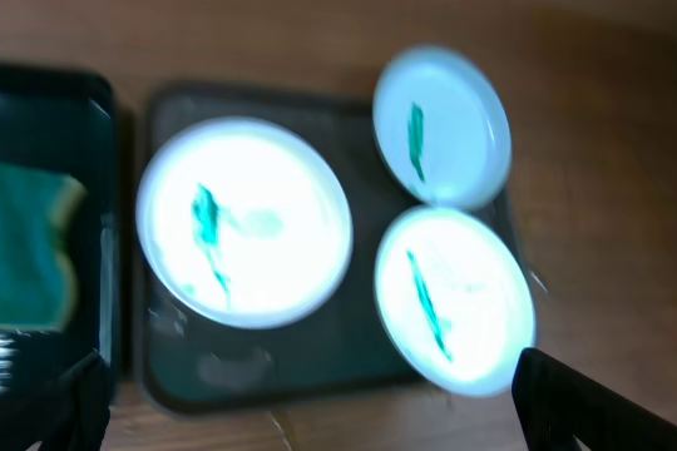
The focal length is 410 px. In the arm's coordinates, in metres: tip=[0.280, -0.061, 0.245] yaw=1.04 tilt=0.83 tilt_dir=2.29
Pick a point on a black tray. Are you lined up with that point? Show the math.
Black tray: pixel (212, 367)
Going straight down, the gripper lands at: (202, 363)
Error right in the image ≈ 0.008 m
Error up in the image ≈ -0.004 m
Image right, in the arm's axes = (cos(yaw), sin(yaw)) = (cos(1.04), sin(1.04)) = (0.506, 0.862)
Image up, in the arm's axes = (-sin(yaw), cos(yaw)) = (-0.862, 0.506)
Move = error right × image right + error up × image up = 0.008 × (0.506, 0.862) + (-0.004) × (-0.862, 0.506) = (0.007, 0.005) m
New position = tip + move = (0.280, -0.061) + (0.007, 0.005) = (0.287, -0.056) m
Length of the move = √(0.007² + 0.005²) = 0.009 m
Lined up (within 0.02 m)? 0.009 < 0.02, so yes
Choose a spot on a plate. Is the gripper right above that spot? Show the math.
Plate: pixel (242, 211)
Going straight down, the gripper lands at: (202, 363)
Error right in the image ≈ 0.023 m
Error up in the image ≈ 0.132 m
Image right, in the arm's axes = (cos(yaw), sin(yaw)) = (cos(1.04), sin(1.04)) = (0.506, 0.862)
Image up, in the arm's axes = (-sin(yaw), cos(yaw)) = (-0.862, 0.506)
Move = error right × image right + error up × image up = 0.023 × (0.506, 0.862) + 0.132 × (-0.862, 0.506) = (-0.102, 0.087) m
New position = tip + move = (0.280, -0.061) + (-0.102, 0.087) = (0.178, 0.026) m
Length of the move = √((-0.102)² + 0.087²) = 0.134 m
Lined up (within 0.02 m)? 0.134 ≥ 0.02, so no
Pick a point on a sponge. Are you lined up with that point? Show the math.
Sponge: pixel (16, 201)
Going straight down, the gripper lands at: (202, 363)
Error right in the image ≈ -0.142 m
Error up in the image ≈ 0.107 m
Image right, in the arm's axes = (cos(yaw), sin(yaw)) = (cos(1.04), sin(1.04)) = (0.506, 0.862)
Image up, in the arm's axes = (-sin(yaw), cos(yaw)) = (-0.862, 0.506)
Move = error right × image right + error up × image up = -0.142 × (0.506, 0.862) + 0.107 × (-0.862, 0.506) = (-0.164, -0.068) m
New position = tip + move = (0.280, -0.061) + (-0.164, -0.068) = (0.116, -0.129) m
Length of the move = √((-0.164)² + (-0.068)²) = 0.178 m
Lined up (within 0.02 m)? 0.178 ≥ 0.02, so no
